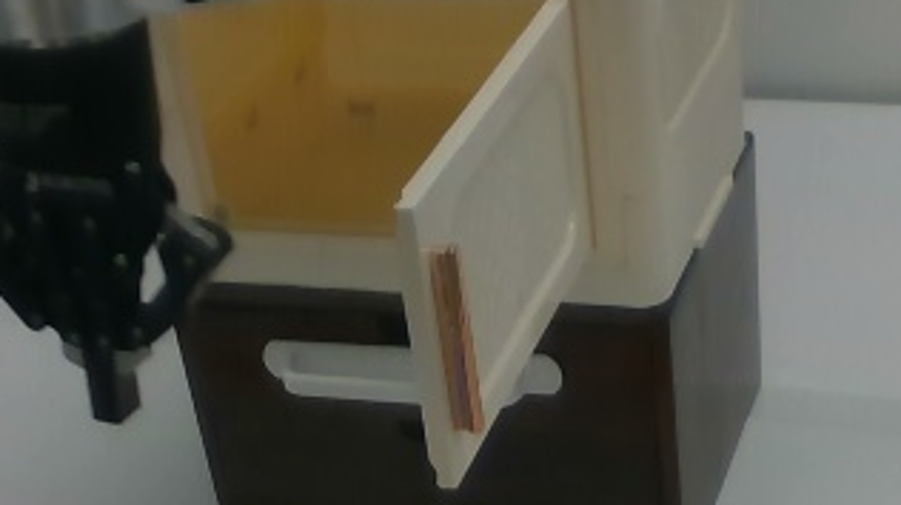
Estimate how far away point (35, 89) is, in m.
0.68
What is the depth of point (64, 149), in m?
0.69
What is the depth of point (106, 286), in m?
0.74
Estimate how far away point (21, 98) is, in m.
0.68
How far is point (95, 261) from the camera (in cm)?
73.2
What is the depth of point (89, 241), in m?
0.72
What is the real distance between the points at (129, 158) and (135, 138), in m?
0.008
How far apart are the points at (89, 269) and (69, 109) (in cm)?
7.7
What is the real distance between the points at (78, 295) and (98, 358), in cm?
2.9
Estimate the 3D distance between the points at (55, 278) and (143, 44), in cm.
10.9
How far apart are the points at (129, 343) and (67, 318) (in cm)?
3.0
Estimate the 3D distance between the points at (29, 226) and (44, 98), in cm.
7.1
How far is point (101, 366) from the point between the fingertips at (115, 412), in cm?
3.2
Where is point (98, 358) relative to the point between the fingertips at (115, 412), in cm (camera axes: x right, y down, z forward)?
-0.3, -2.3, -2.6
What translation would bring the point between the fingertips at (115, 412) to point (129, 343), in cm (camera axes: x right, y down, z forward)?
1.2, -2.9, -3.2
